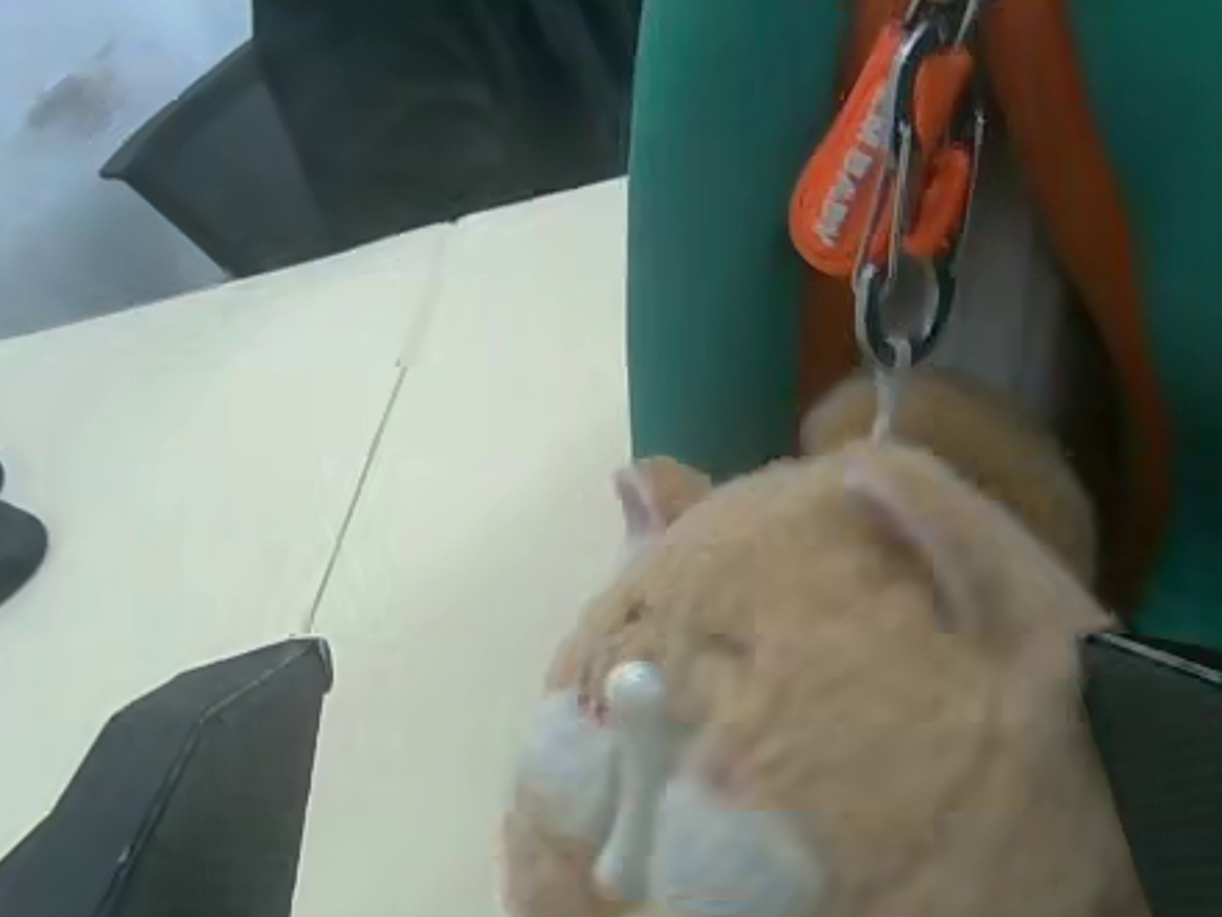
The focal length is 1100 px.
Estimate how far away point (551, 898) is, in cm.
10.6
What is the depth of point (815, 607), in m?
0.10
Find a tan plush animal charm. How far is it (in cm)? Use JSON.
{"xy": [856, 812], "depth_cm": 9.1}
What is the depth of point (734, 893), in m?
0.09
